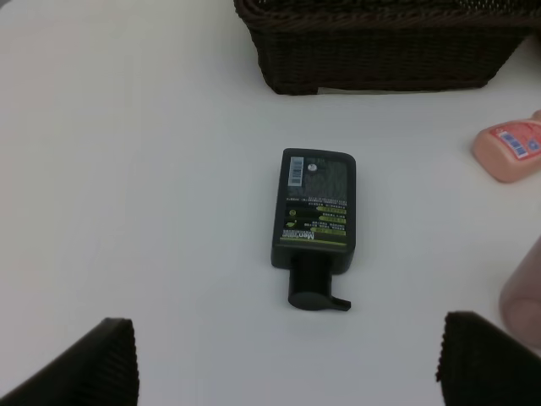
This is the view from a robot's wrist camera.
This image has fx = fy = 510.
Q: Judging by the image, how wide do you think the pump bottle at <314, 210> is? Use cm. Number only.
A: 6.3
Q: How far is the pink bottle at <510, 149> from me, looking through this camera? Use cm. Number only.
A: 44.6
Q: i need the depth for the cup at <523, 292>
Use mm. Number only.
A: 360
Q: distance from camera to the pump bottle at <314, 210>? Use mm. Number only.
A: 404
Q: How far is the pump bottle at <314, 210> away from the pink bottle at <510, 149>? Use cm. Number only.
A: 18.4
